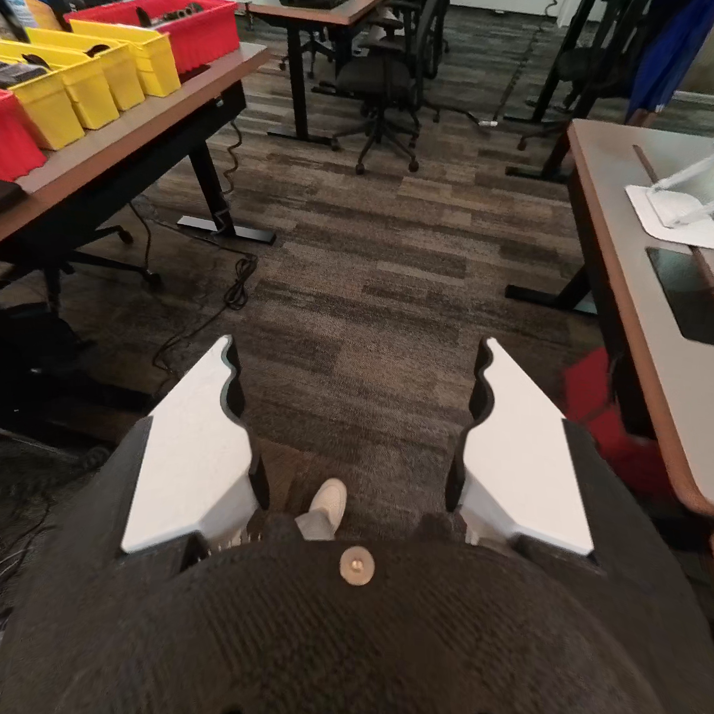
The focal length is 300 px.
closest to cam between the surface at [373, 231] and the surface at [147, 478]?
The surface at [147, 478], I think.
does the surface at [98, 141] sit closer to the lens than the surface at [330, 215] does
yes
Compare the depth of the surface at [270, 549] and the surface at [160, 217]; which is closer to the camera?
Pretty sure it's the surface at [270, 549].
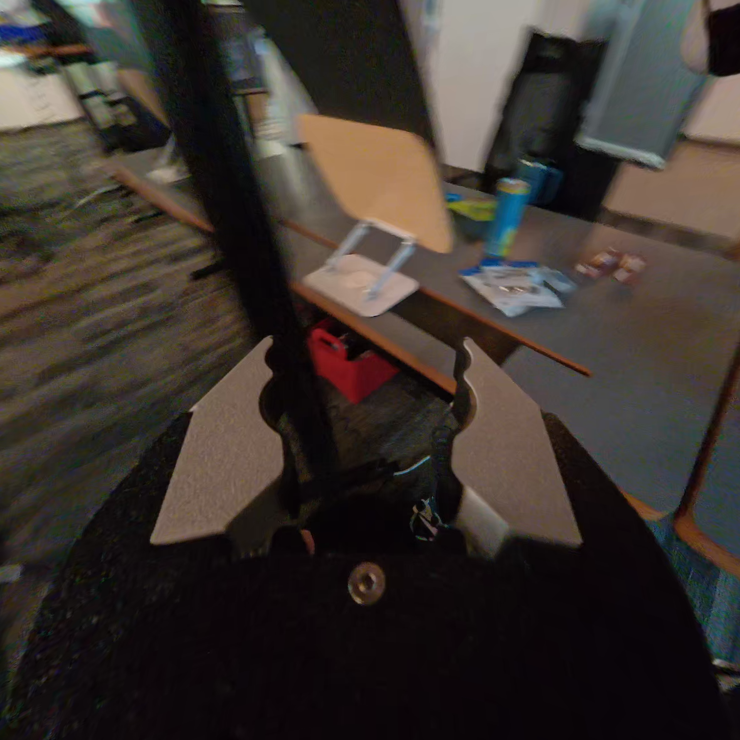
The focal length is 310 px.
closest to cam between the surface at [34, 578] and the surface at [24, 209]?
The surface at [34, 578], I think.
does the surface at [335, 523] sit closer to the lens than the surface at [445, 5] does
yes
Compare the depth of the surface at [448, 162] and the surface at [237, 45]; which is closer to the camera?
Pretty sure it's the surface at [237, 45].
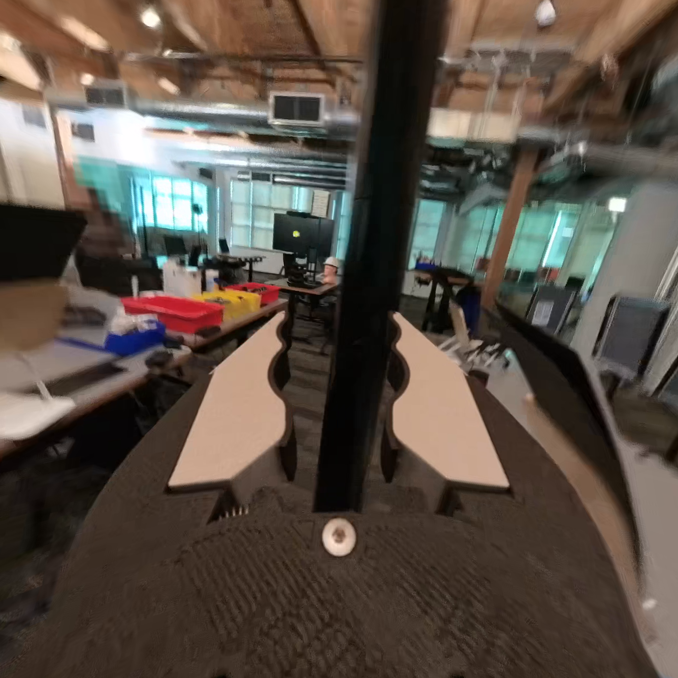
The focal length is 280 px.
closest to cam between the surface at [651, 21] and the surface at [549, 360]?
The surface at [549, 360], I think.
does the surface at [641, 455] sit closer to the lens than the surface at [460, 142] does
yes
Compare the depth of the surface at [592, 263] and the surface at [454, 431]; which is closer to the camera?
Pretty sure it's the surface at [454, 431].
